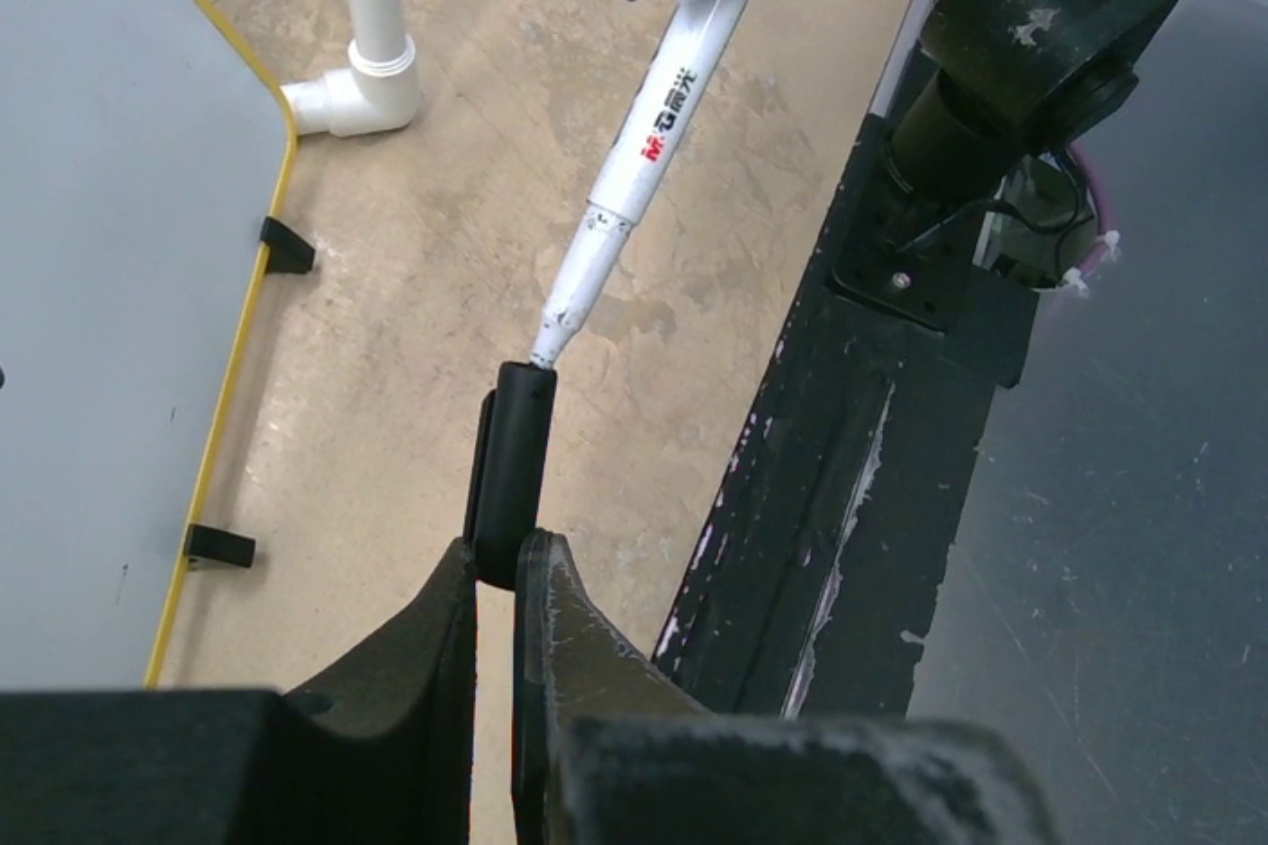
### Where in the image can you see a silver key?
I don't see a silver key.

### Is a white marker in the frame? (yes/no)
Yes.

